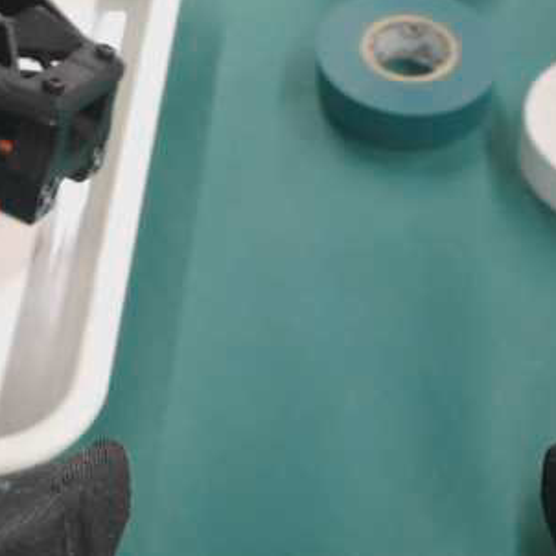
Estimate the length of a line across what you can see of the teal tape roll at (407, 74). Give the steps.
True size ≈ 6.6 cm
Opposite edges: (319, 70), (494, 70)
Size in the image = 494 - 319 = 175 px
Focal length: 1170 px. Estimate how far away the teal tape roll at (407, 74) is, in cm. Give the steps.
Distance from the camera = focal length * true size / size in the image = 1170 * 6.6 / 175 = 44.1 cm
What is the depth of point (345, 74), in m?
0.438
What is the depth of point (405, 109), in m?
0.430
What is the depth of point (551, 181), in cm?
42.3
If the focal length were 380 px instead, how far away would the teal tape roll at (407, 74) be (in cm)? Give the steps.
Distance from the camera = focal length * true size / size in the image = 380 * 6.6 / 175 = 14.3 cm
